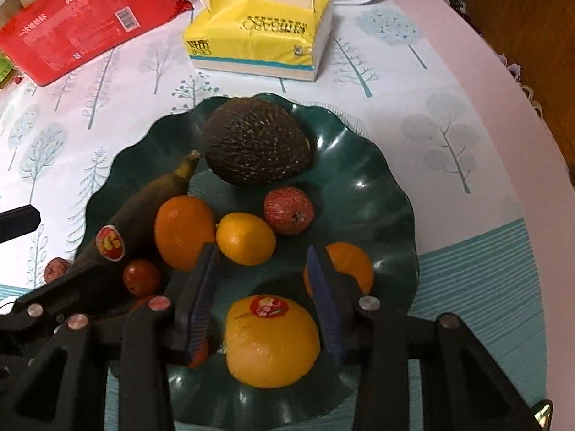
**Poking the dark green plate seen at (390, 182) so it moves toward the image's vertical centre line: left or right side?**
right

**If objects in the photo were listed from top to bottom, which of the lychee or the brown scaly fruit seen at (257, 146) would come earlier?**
the brown scaly fruit

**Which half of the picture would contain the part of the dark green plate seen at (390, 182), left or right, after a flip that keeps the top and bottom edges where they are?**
left

